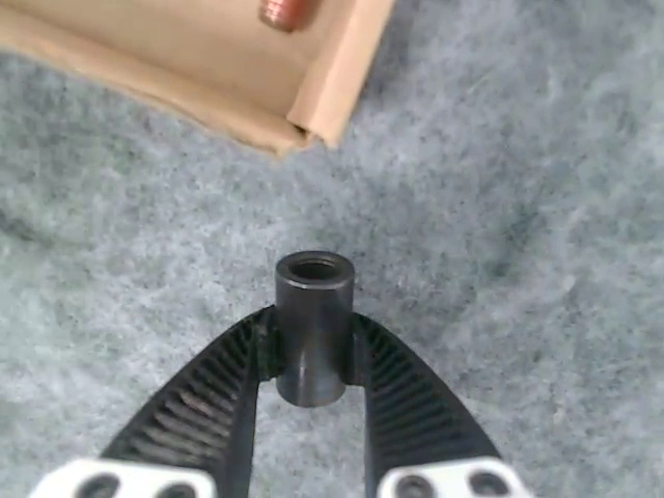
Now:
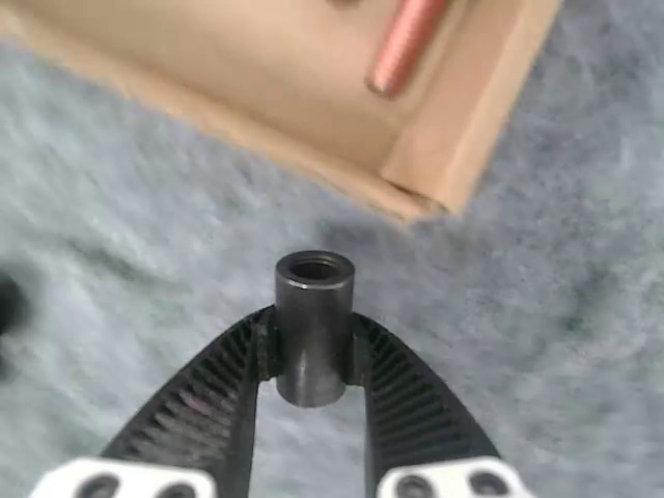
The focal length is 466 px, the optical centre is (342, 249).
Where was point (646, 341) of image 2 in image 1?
[576, 284]
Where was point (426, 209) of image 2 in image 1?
[305, 141]
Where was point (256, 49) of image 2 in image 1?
out of view
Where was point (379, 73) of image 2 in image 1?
[272, 3]
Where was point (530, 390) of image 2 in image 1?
[460, 339]
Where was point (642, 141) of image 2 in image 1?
[568, 72]
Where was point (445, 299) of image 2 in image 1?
[367, 249]
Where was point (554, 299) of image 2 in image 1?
[481, 244]
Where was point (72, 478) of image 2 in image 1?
on the gripper
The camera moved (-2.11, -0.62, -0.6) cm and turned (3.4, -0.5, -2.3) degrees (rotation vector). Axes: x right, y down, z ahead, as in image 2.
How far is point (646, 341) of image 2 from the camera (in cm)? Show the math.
In image 1: (576, 284)
Lens distortion: small
Without the rotation = (576, 284) rotated by (-3.4, 0.5, 2.3) degrees = (581, 322)
Shift in x = 581 − 646 = -65 px
Pixels from centre = 581 − 342 = 239 px
Depth = (focal length × move right − pixels from centre × move ahead) ÷ shift = (466 × (-2.11) − 239 × (-0.6)) ÷ (-65) = (-983.26 − (-143.4)) ÷ (-65) = -839.86 ÷ (-65) = 12.9 cm
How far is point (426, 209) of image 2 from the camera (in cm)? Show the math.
In image 1: (305, 141)
Lens distortion: small
Without the rotation = (305, 141) rotated by (-3.4, 0.5, 2.3) degrees = (313, 169)
Shift in x = 313 − 426 = -113 px
Pixels from centre = 313 − 342 = -29 px
Depth = (focal length × move right − pixels from centre × move ahead) ÷ shift = (466 × (-2.11) − (-29) × (-0.6)) ÷ (-113) = (-983.26 − 17.4) ÷ (-113) = -1000.66 ÷ (-113) = 8.9 cm
